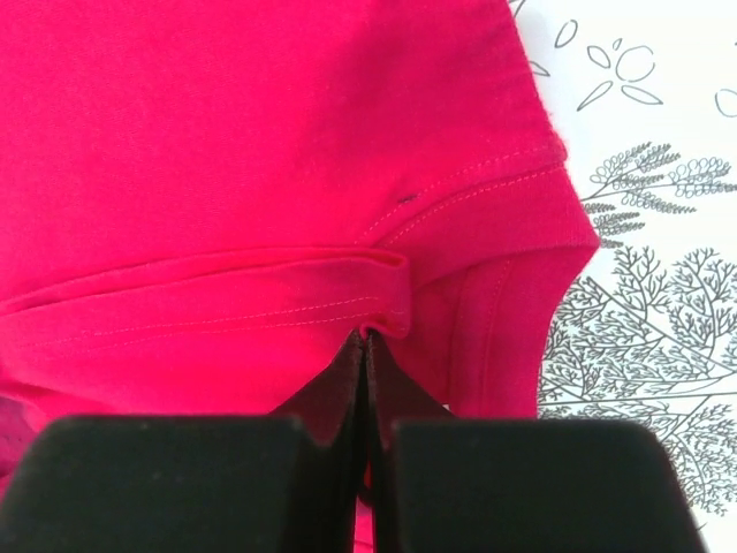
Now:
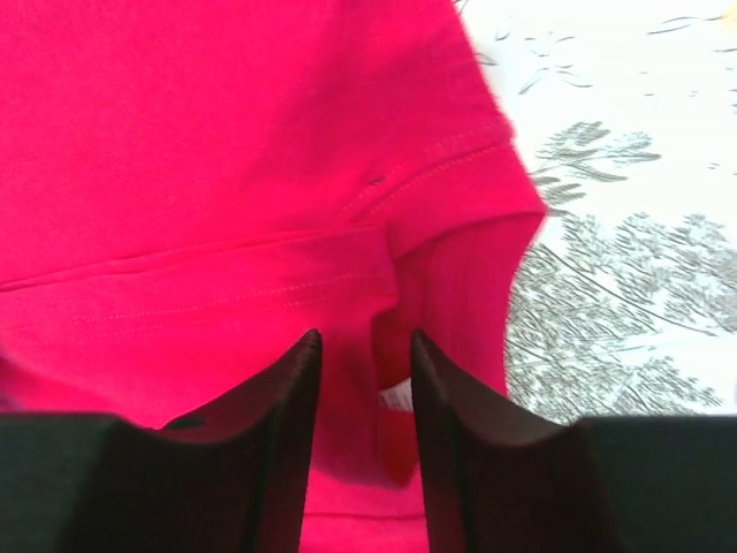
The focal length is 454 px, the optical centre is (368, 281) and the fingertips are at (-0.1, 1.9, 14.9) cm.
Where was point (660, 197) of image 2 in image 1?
[730, 234]
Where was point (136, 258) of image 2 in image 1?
[146, 266]
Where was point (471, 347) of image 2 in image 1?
[501, 381]
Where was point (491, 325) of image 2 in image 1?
[525, 360]
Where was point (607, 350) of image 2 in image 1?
[653, 395]
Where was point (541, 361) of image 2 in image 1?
[578, 400]
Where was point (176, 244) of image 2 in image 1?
[188, 255]
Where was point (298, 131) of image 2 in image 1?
[324, 142]
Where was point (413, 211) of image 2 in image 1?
[446, 235]
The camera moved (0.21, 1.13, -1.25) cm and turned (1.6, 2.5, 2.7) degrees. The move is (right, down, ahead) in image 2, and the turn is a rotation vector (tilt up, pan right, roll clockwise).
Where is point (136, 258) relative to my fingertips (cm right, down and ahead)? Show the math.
Match in image 1: (146, 266)
Lens distortion: small
Without the rotation = (146, 266) rotated by (-1.6, -2.5, -2.7) degrees = (121, 290)
Disparity in y = 290 - 258 = 32 px
Pixels from centre = 290 - 281 = 9 px
Depth = (focal length * move down - pixels from centre * move ahead) / disparity = (454 * 1.13 - 9 * (-1.25)) / 32 = (513.02 - (-11.25)) / 32 = 524.27 / 32 = 16.4 cm
Right of the camera = (x - centre x) * depth / focal length = (136 - 368) * 16.4 / 454 = -8.4 cm
Down from the camera = (y - centre y) * depth / focal length = (258 - 281) * 16.4 / 454 = -0.8 cm
From the fingertips = (right, down, depth) - fingertips = (-8.4, -0.8, 16.4) - (-0.1, 1.9, 14.9) = (-8.3, -2.7, 1.5) cm
If I closed now, would that point be between the fingertips? no
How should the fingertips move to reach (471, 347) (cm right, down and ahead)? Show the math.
Match in image 1: (501, 381)
Lens distortion: small
Without the rotation = (501, 381) rotated by (-1.6, -2.5, -2.7) degrees = (485, 387)
Disparity in y = 387 - 347 = 40 px
Pixels from centre = 387 - 281 = 106 px
Depth = (focal length * move down - pixels from centre * move ahead) / disparity = (454 * 1.13 - 106 * (-1.25)) / 40 = (513.02 - (-132.5)) / 40 = 645.52 / 40 = 16.1 cm
Right of the camera = (x - centre x) * depth / focal length = (471 - 368) * 16.1 / 454 = 3.7 cm
Down from the camera = (y - centre y) * depth / focal length = (347 - 281) * 16.1 / 454 = 2.3 cm
From the fingertips = (right, down, depth) - fingertips = (3.7, 2.3, 16.1) - (-0.1, 1.9, 14.9) = (3.8, 0.4, 1.2) cm
If I closed now, would that point be between the fingertips? maybe
